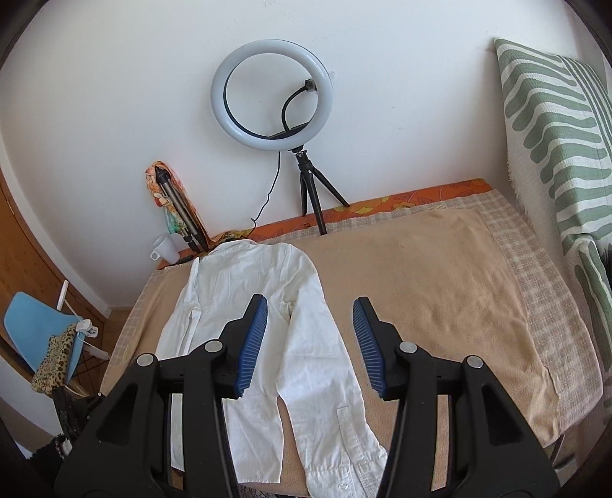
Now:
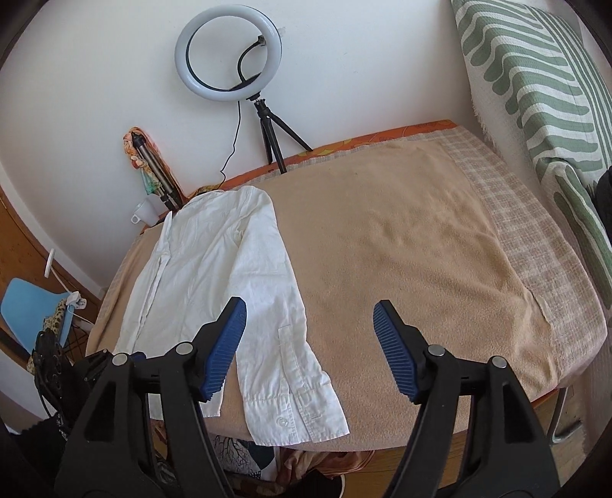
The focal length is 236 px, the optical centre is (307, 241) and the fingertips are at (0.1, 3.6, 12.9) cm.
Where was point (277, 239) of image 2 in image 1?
[328, 317]
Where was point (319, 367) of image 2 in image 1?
[378, 444]
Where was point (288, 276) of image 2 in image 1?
[344, 359]
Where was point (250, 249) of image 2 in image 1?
[303, 329]
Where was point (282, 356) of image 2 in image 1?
[342, 434]
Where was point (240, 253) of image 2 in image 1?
[292, 332]
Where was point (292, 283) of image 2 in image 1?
[349, 367]
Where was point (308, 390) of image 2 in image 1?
[368, 462]
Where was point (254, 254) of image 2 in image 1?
[307, 334]
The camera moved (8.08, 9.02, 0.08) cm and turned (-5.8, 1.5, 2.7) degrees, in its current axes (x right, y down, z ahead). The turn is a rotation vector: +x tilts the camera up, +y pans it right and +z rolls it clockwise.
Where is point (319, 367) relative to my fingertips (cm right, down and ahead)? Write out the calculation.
Match in image 1: (378, 444)
Lens distortion: too large to triangulate
Depth by eye ~ 22.6 cm
Right of the camera ~ 1.3 cm
Down from the camera ~ 13.5 cm
Offset = (right, down, depth) - fingertips = (1.3, 13.5, 22.6) - (0.1, 3.6, 12.9) = (1.2, 9.9, 9.7) cm
Between the fingers? no
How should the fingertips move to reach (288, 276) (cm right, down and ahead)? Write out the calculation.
Match in image 1: (344, 359)
Lens distortion: too large to triangulate
Depth by eye ~ 32.9 cm
Right of the camera = (x - centre x) * depth / focal length = (288 - 307) * 32.9 / 236 = -2.6 cm
Down from the camera = (y - centre y) * depth / focal length = (276 - 241) * 32.9 / 236 = 4.9 cm
Offset = (right, down, depth) - fingertips = (-2.6, 4.9, 32.9) - (0.1, 3.6, 12.9) = (-2.7, 1.3, 20.0) cm
Between the fingers? no
